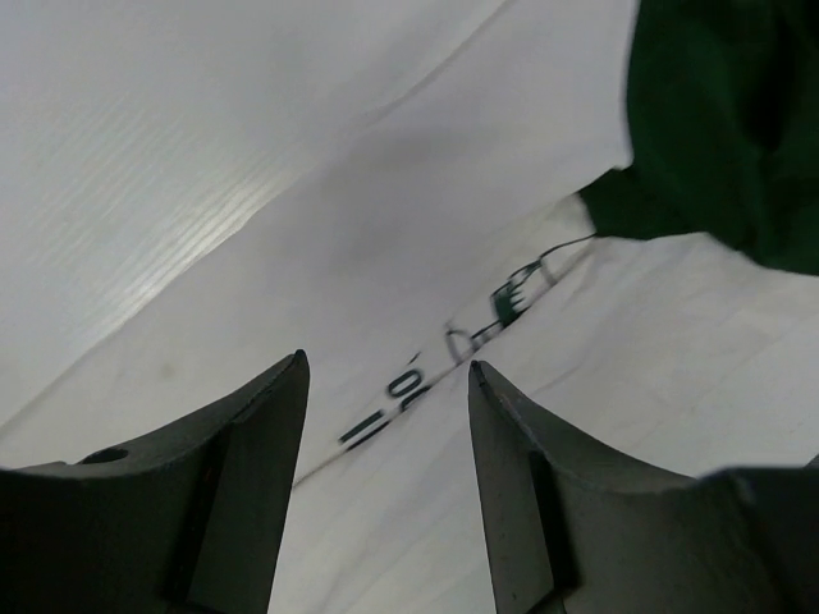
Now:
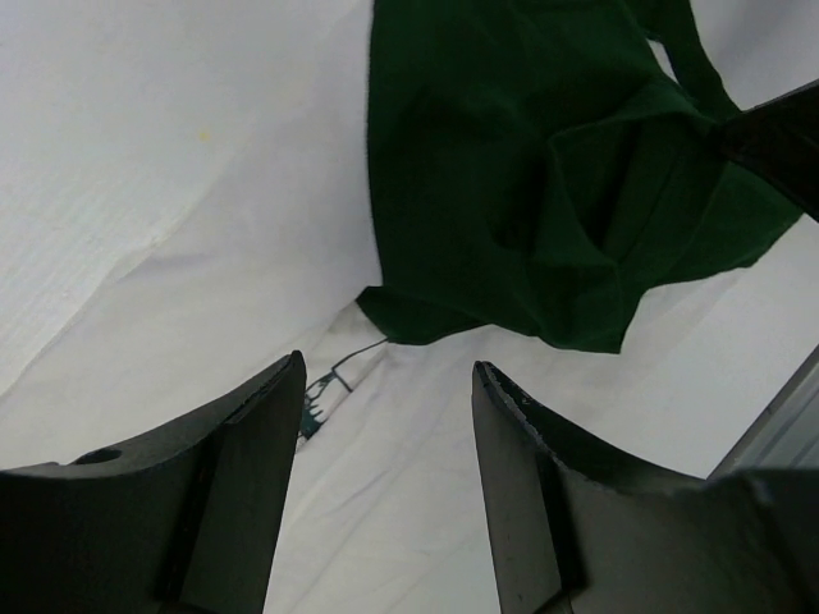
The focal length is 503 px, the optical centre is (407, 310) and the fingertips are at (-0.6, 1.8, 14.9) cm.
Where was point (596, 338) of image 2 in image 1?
[808, 256]
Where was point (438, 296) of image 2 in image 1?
[670, 190]
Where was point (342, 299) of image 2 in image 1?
[573, 184]
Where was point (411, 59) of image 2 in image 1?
out of view
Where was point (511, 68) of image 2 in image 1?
out of view
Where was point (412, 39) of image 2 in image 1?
out of view
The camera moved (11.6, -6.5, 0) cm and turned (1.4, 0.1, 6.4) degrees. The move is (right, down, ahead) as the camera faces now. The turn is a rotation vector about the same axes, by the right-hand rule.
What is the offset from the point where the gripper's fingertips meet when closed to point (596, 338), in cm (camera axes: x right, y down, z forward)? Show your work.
In image 1: (808, 256)
Lens distortion: small
With the camera's turn undone = (808, 256) rotated by (-1.4, -0.1, -6.4) degrees = (797, 224)
Parallax in x = 797 - 596 = 201 px
Pixels from centre = 797 - 407 = 390 px
Depth = (focal length · move right - pixels from centre · move ahead) / parallax = (503 · 11.6 - 390 · 0) / 201 = (5834.8 - 0) / 201 = 5834.8 / 201 = 29.0 cm
Right of the camera = (x - centre x) · depth / focal length = (596 - 407) · 29.0 / 503 = 10.9 cm
Down from the camera = (y - centre y) · depth / focal length = (338 - 310) · 29.0 / 503 = 1.6 cm
From the fingertips = (right, down, depth) - fingertips = (10.9, 1.6, 29.0) - (-0.6, 1.8, 14.9) = (11.5, -0.2, 14.1) cm
Between the fingers? no
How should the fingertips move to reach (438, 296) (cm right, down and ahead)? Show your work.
In image 1: (670, 190)
Lens distortion: small
With the camera's turn undone = (670, 190) rotated by (-1.4, -0.1, -6.4) degrees = (653, 175)
Parallax in x = 653 - 438 = 215 px
Pixels from centre = 653 - 407 = 246 px
Depth = (focal length · move right - pixels from centre · move ahead) / parallax = (503 · 11.6 - 246 · 0) / 215 = (5834.8 - 0) / 215 = 5834.8 / 215 = 27.1 cm
Right of the camera = (x - centre x) · depth / focal length = (438 - 407) · 27.1 / 503 = 1.7 cm
Down from the camera = (y - centre y) · depth / focal length = (296 - 310) · 27.1 / 503 = -0.8 cm
From the fingertips = (right, down, depth) - fingertips = (1.7, -0.8, 27.1) - (-0.6, 1.8, 14.9) = (2.3, -2.6, 12.2) cm
Between the fingers? no
